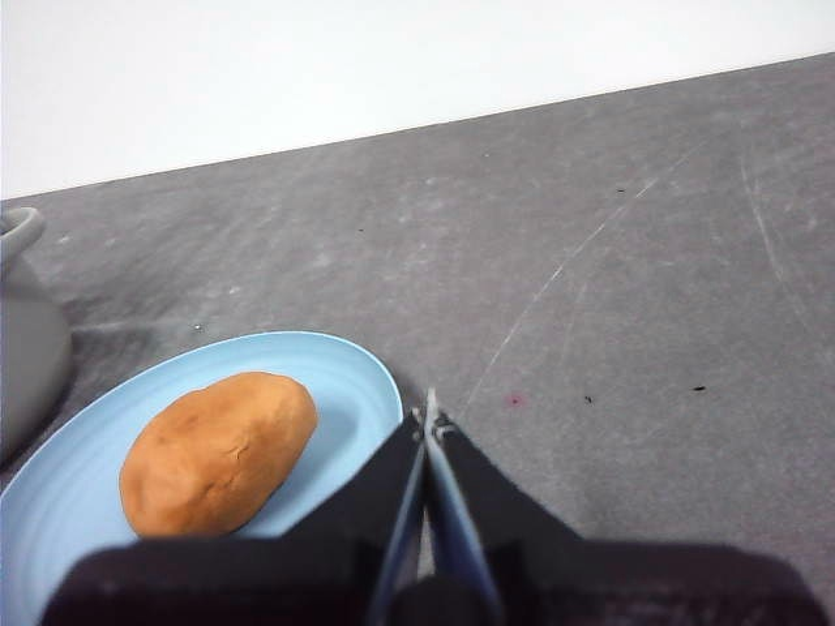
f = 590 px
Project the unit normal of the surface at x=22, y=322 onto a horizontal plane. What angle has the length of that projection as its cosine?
10°
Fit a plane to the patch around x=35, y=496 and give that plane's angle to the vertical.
38°
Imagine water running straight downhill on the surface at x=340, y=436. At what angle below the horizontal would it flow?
1°
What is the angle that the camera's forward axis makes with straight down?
57°
